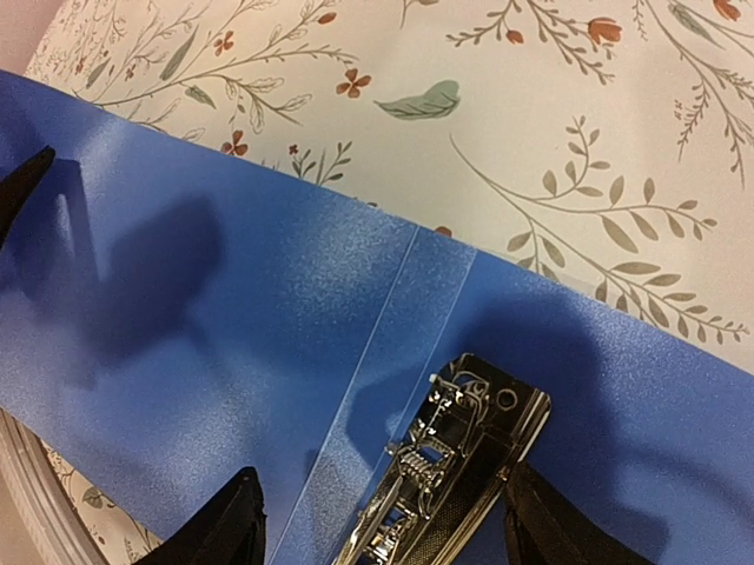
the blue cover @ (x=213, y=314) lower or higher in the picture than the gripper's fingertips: Higher.
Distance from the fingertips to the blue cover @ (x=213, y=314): 9.1 cm.
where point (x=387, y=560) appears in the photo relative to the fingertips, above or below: Below.
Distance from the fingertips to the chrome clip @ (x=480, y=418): 3.0 cm.
